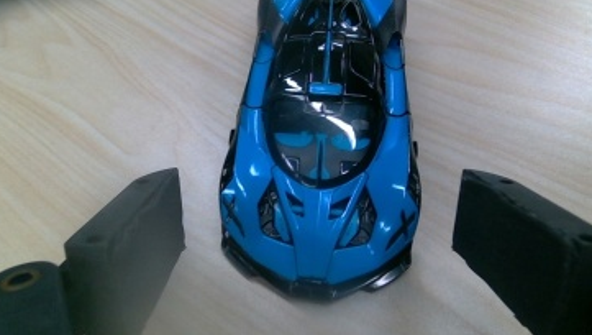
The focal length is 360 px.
Range to pixel column 51, row 189?
Answer: 5.8 in
Estimate the distance from the camera to pixel column 486, row 256.
Answer: 3.2 in
Estimate the camera's range to pixel column 222, row 68.
Answer: 7.0 in
Which is further off, pixel column 384, row 123 or pixel column 20, row 135?
Answer: pixel column 20, row 135
What depth would a depth sensor at the camera report for pixel column 459, row 168?
Answer: 5.8 in
How far would I have to move to get from pixel column 222, row 68 to pixel column 51, row 189 in a straight line?
Answer: 3.7 in
